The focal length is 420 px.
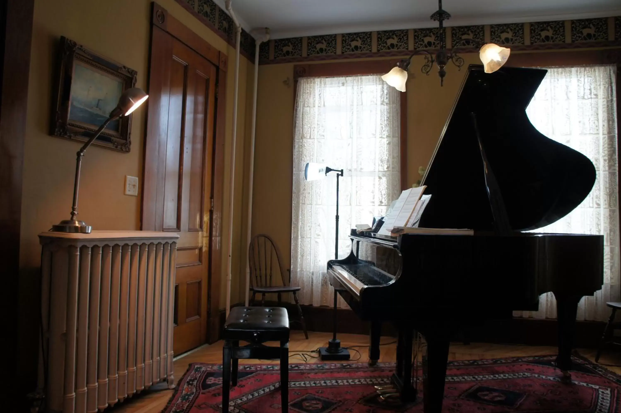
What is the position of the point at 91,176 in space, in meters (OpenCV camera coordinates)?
(-1.23, -0.17, 2.34)

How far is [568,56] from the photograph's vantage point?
12.4 ft

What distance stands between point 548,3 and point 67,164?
396 centimetres

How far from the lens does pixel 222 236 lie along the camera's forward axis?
12.4 feet

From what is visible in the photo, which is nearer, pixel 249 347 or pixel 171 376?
pixel 249 347

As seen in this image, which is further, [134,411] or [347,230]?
[347,230]

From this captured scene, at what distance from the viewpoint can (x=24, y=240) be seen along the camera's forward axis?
198cm

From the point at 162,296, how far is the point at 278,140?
227 cm

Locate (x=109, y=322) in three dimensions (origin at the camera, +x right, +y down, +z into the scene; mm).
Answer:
(-982, 567, 2035)

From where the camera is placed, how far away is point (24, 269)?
1.98 meters

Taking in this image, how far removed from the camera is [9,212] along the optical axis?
1.87 metres

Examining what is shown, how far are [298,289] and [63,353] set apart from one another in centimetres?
200

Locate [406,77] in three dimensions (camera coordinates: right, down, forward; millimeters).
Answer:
(671, -902, 2914)

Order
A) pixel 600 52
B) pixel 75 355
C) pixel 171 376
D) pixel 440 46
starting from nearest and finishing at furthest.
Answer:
pixel 75 355 → pixel 171 376 → pixel 440 46 → pixel 600 52

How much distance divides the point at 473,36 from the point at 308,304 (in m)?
3.00

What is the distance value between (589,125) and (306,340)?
315cm

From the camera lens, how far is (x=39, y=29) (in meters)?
2.03

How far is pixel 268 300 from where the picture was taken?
13.7 ft

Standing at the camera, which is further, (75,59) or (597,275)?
(597,275)

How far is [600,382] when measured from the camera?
2.79m

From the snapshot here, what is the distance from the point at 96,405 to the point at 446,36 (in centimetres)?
398

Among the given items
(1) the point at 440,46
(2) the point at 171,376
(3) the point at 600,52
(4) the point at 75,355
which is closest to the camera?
(4) the point at 75,355

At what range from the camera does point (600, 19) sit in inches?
148
